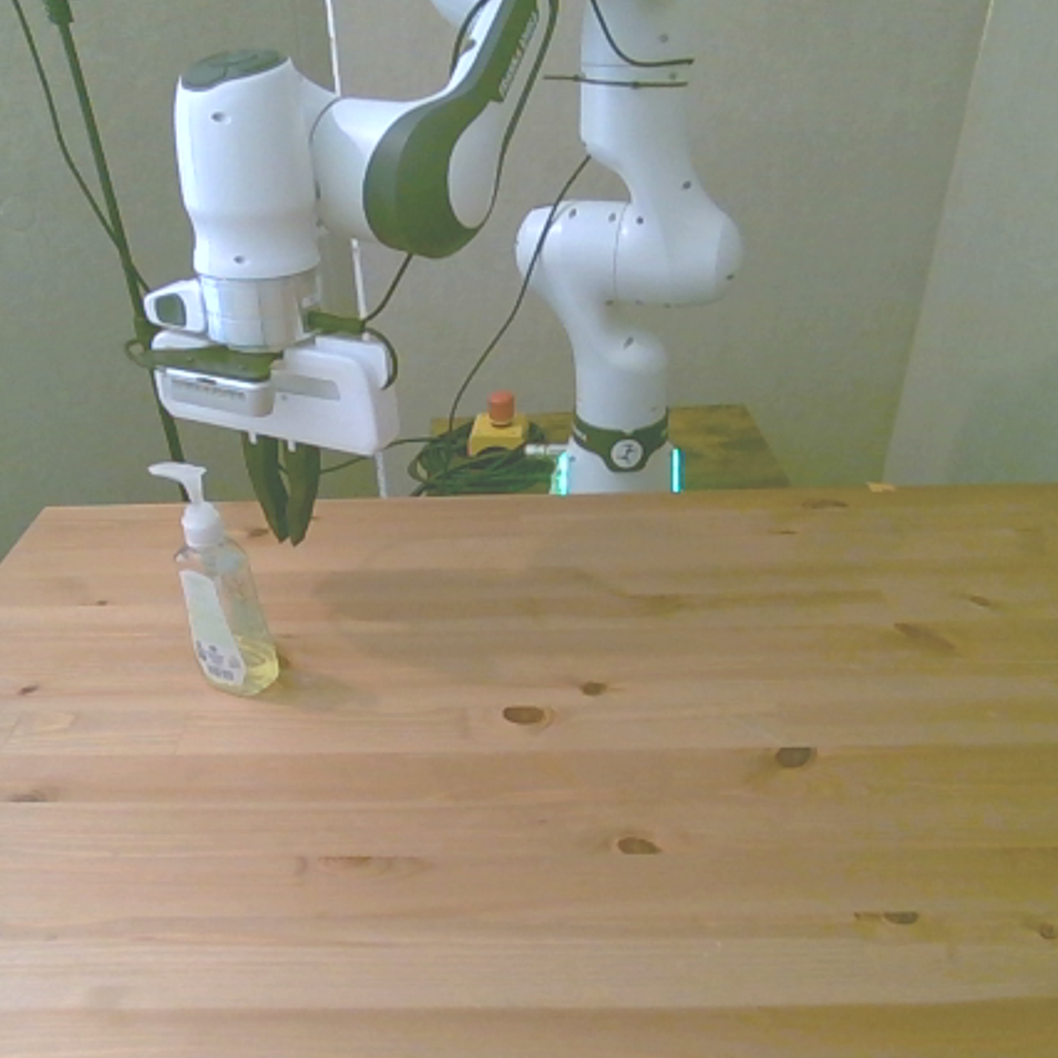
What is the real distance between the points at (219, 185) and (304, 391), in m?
0.15
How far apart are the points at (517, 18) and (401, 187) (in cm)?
16.3
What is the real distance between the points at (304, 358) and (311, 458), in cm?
9.5
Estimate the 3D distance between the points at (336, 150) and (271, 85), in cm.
6.3
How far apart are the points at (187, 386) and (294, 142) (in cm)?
20.8
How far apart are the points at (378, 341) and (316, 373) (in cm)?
5.4
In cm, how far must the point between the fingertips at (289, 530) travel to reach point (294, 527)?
2.1
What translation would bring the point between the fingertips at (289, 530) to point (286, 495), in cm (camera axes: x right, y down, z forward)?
0.4, -2.6, -3.3
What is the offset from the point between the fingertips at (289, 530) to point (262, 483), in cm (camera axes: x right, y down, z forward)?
-1.6, -3.6, -2.8
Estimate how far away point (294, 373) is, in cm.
70.0
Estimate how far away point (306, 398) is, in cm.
70.3
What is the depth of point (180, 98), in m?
0.61
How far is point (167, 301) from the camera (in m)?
0.70
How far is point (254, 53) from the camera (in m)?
0.62
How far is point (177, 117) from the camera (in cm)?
61.5
